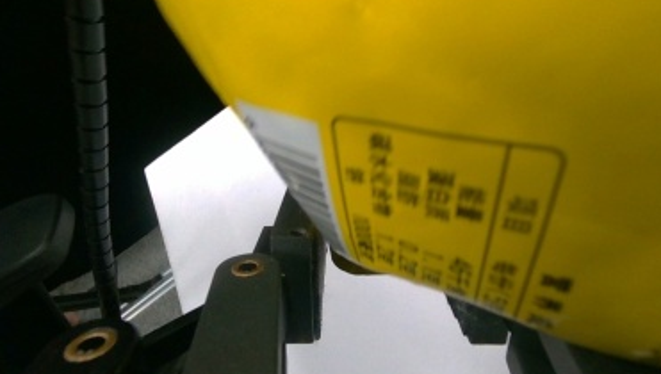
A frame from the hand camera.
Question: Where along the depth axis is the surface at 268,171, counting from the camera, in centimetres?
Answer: 32.6cm

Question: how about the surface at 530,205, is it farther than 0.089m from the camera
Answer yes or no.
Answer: no

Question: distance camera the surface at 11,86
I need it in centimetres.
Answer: 86.6cm

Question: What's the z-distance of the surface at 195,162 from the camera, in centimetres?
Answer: 38.7cm

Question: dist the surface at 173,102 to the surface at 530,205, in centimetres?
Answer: 112.2cm

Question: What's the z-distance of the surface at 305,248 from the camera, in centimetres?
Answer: 8.0cm

